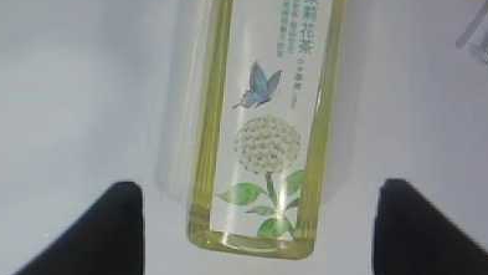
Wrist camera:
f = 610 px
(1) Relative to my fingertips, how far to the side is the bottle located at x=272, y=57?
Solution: The left/right displacement of the bottle located at x=272, y=57 relative to the tool tip is 0.7 cm to the right.
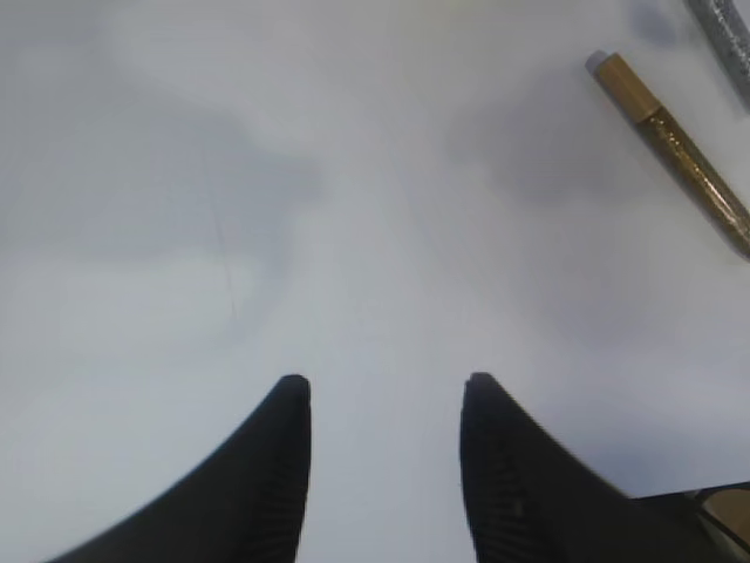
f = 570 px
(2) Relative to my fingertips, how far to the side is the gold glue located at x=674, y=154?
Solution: The left/right displacement of the gold glue located at x=674, y=154 relative to the tool tip is 13.0 cm to the right.
